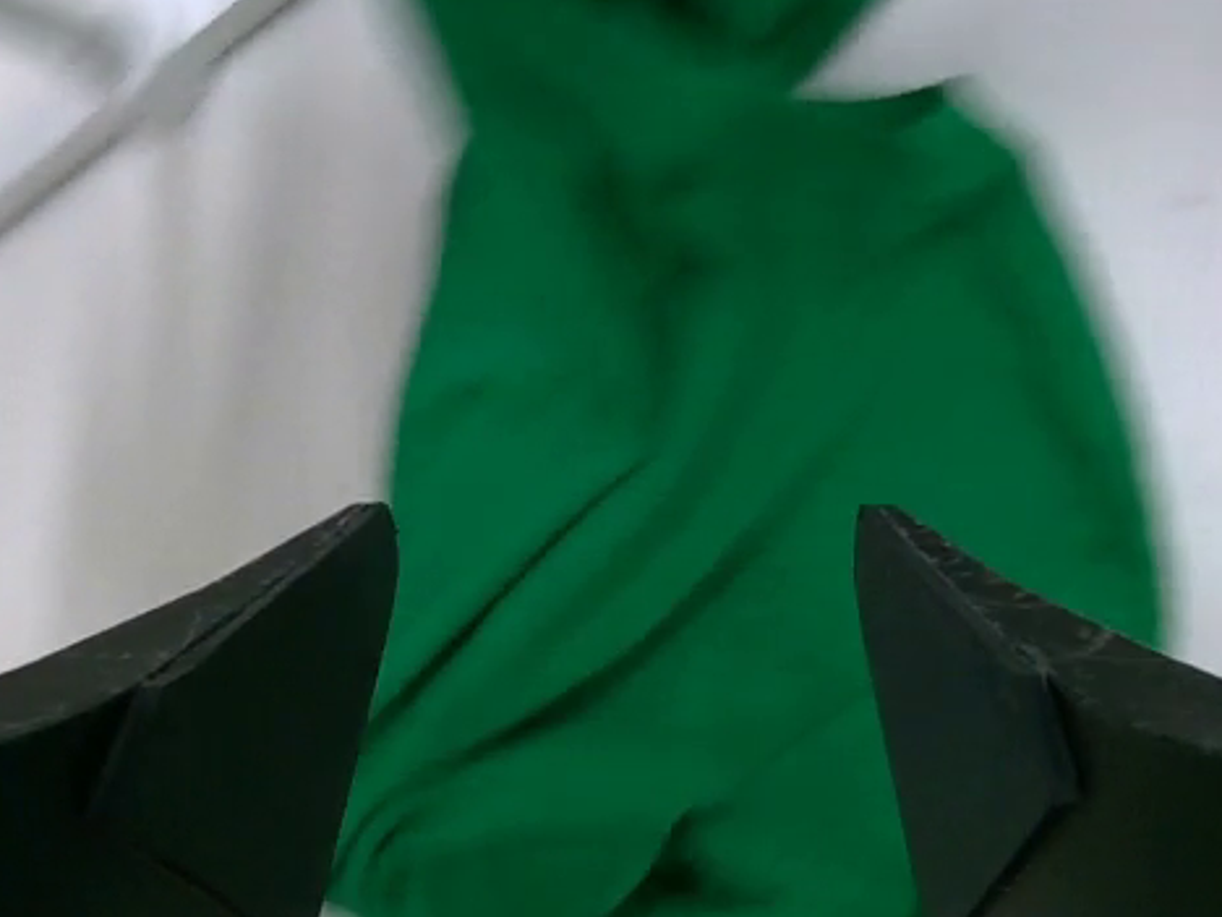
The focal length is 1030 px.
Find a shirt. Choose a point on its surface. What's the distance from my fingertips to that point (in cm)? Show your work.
Where the fingertips would meet: at (617, 526), depth ~ 14.9 cm
Shirt: at (706, 429), depth ~ 31.3 cm
Forward = object depth - fingertip depth = 31.3 - 14.9 = 16.4 cm
Right of the fingertips ~ 2.1 cm
Down from the fingertips ~ -1.2 cm
Total distance = sqrt(forward**2 + right**2 + down**2) = sqrt(16.4**2 + 2.1**2 + (-1.2)**2) = 16.6 cm
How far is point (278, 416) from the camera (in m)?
0.42
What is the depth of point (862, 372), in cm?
31.7
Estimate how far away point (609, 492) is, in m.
0.31
